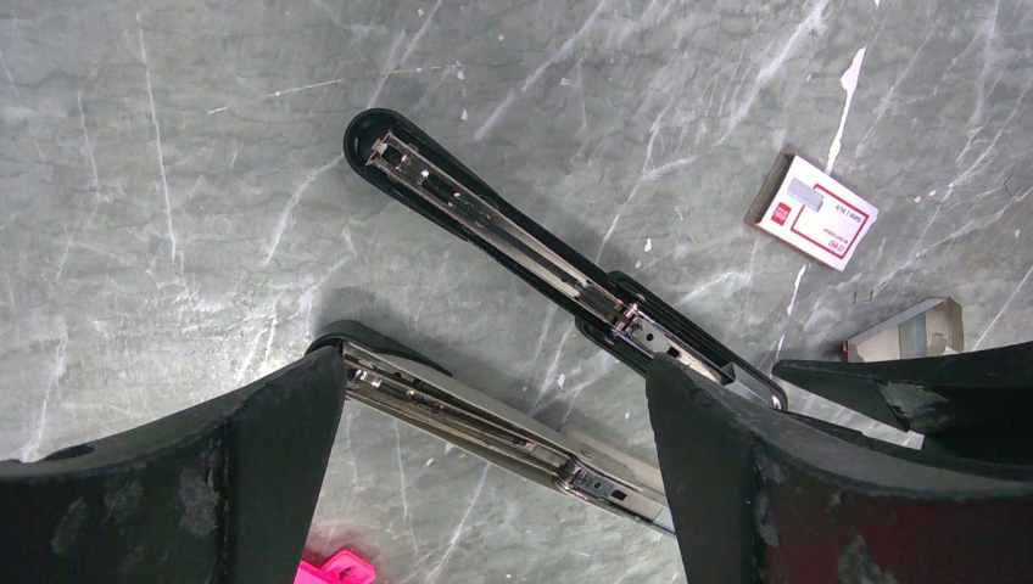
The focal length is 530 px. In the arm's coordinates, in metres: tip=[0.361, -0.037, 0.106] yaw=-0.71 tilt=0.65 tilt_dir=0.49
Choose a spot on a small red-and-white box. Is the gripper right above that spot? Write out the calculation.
Small red-and-white box: at (805, 209)
Where the gripper would land: (444, 271)
Gap right in the picture ~ 0.185 m
Gap up in the picture ~ 0.027 m
Picture right, in the arm's axes = (cos(yaw), sin(yaw)) = (cos(-0.71), sin(-0.71)) = (0.758, -0.652)
Picture up, in the arm's axes = (-sin(yaw), cos(yaw)) = (0.652, 0.758)
Move = gap right * picture right + gap up * picture up = 0.185 * (0.758, -0.652) + 0.027 * (0.652, 0.758) = (0.158, -0.100) m
Target = tip + move = (0.361, -0.037) + (0.158, -0.100) = (0.519, -0.137) m
Length of the move = sqrt(0.158**2 + (-0.100)**2) = 0.187 m
Lined up (within 0.02 m)? 0.187 >= 0.02, so no
